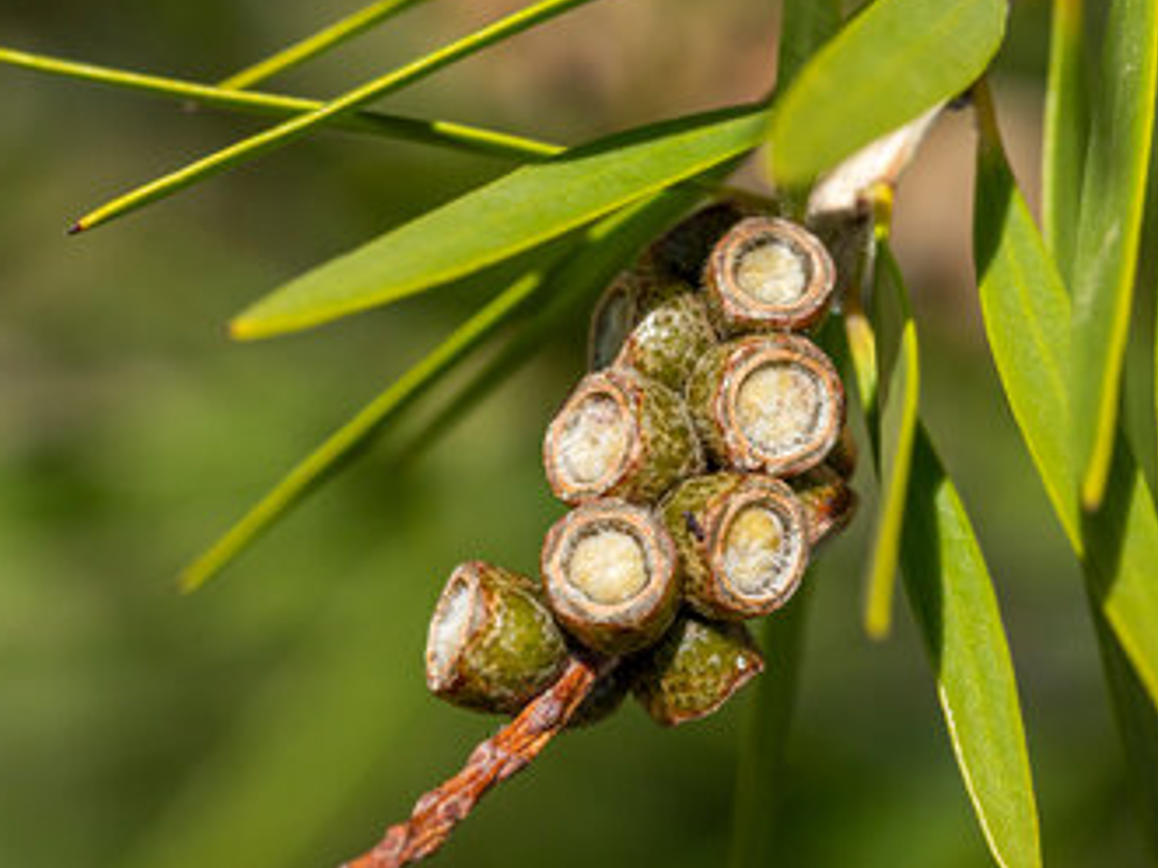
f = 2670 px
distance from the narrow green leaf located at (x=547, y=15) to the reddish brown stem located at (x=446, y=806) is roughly 1.5in
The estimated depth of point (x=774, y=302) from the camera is 5.1in.
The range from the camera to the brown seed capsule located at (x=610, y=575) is 4.9in.
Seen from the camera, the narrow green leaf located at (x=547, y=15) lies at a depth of 5.1in.
